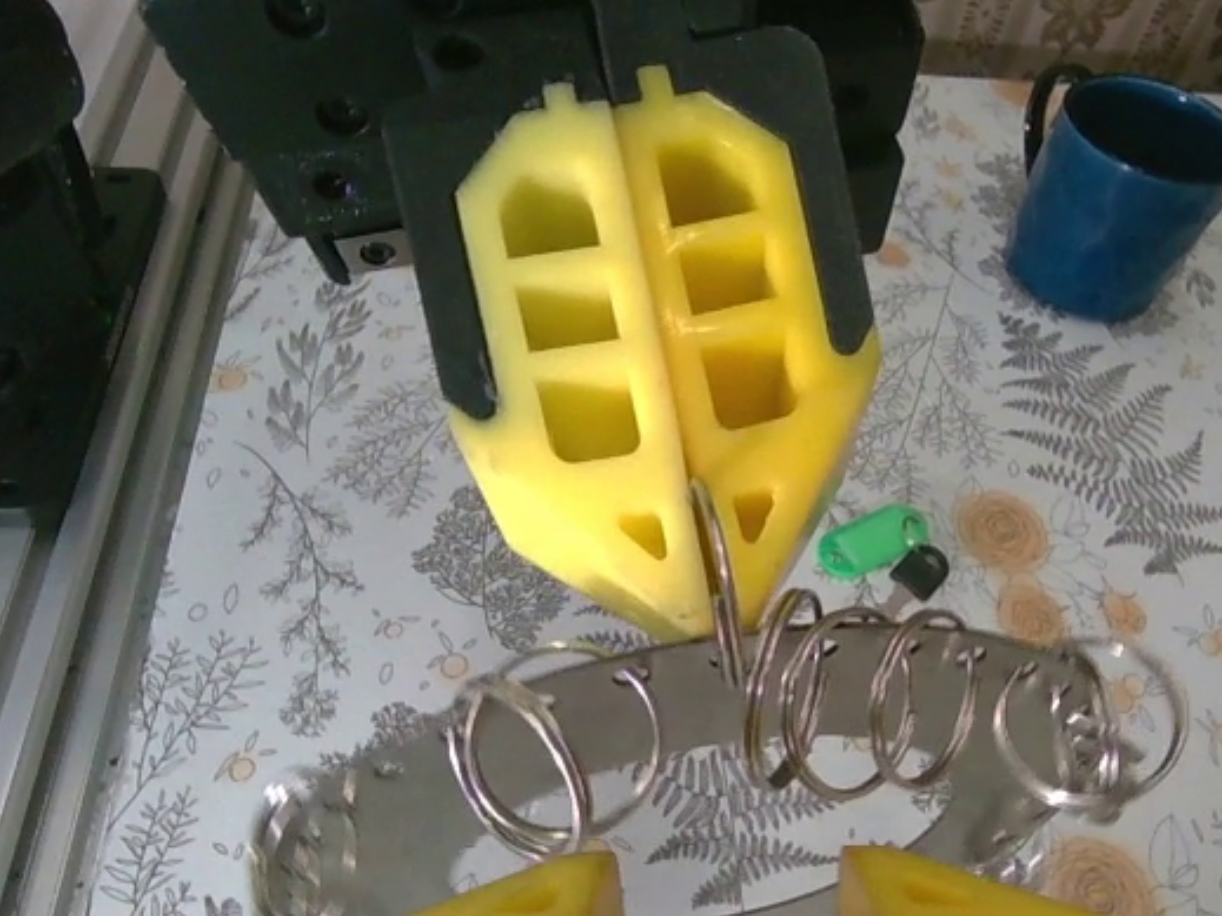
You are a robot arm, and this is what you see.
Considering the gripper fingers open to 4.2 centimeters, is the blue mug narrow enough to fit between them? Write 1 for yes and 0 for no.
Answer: 0
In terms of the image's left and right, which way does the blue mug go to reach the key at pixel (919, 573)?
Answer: Left.
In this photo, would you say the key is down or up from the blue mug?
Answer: Down.
